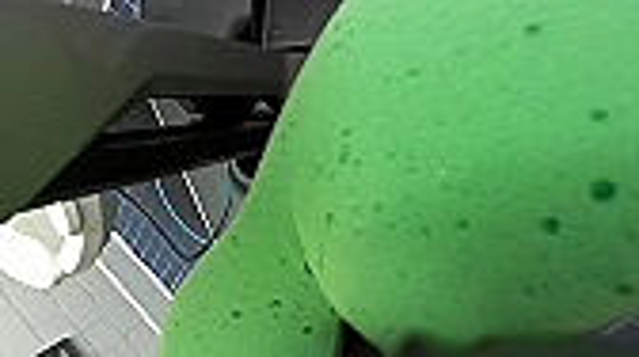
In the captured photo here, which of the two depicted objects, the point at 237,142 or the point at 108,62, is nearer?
the point at 108,62

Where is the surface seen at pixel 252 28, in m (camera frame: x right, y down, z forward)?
(-0.079, -0.212, 0.457)

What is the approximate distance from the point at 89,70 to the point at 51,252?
2.204 ft

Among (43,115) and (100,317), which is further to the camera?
(100,317)

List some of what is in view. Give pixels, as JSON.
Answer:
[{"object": "bright green sponge", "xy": [458, 172]}]

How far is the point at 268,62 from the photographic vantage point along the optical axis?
225mm

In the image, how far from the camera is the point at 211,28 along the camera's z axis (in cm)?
48.5

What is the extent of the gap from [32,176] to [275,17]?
16.80 inches

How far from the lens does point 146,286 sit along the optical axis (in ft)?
3.547

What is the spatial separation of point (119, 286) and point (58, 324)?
17.6cm

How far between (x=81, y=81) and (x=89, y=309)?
1.123 metres

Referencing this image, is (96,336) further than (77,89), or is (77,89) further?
(96,336)

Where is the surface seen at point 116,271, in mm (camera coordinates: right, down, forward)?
(-640, 297, 1089)

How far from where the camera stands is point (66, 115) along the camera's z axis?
124mm

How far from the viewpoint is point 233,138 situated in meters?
0.232

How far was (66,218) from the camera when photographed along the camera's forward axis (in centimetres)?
54.4

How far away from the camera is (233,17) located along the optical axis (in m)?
0.466

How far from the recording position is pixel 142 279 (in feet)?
3.593
